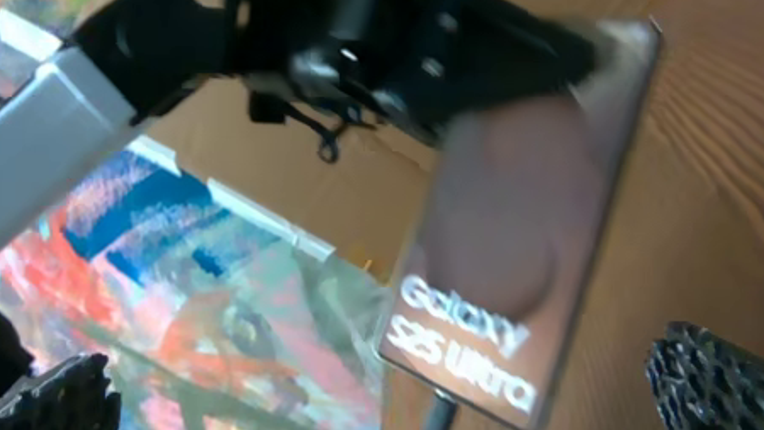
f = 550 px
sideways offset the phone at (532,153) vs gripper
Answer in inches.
2.6 to the right
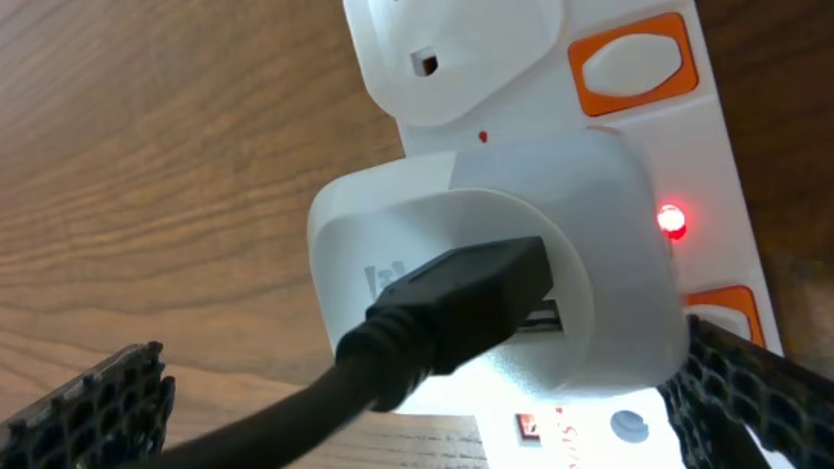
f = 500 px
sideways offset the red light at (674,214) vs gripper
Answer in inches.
2.2 to the right
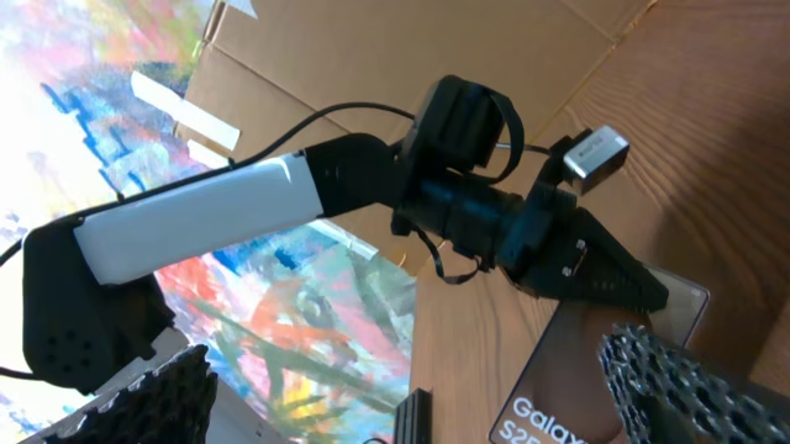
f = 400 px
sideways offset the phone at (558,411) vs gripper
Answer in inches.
4.4 to the right
